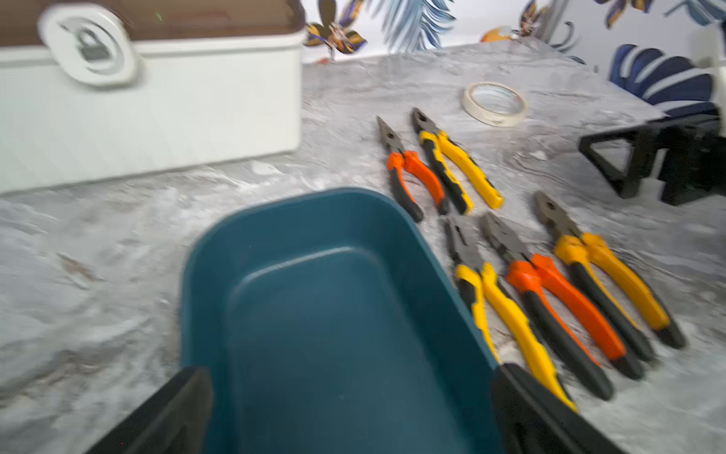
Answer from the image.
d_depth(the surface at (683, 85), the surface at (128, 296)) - 28.9 cm.
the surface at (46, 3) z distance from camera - 19.1 cm.
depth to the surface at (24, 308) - 23.0 cm.
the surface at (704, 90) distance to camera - 51.3 cm.
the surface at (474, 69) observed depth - 55.5 cm.
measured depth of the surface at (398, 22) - 55.8 cm.
